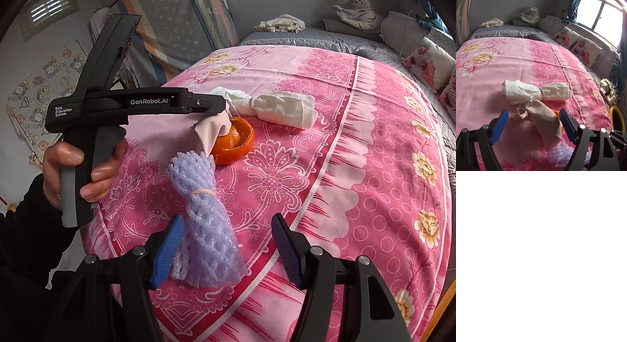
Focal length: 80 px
| distance the beige cloth pouch at 544,122 to the pink bedspread at 484,84 | 6.6 inches |
| distance from the point at 537,74 to the point at 503,152 | 8.7 inches |
| the pink bedspread at 484,84 depth estimate | 6.5 inches |
| the beige cloth pouch at 544,122 z distance from camera | 4.3 inches |
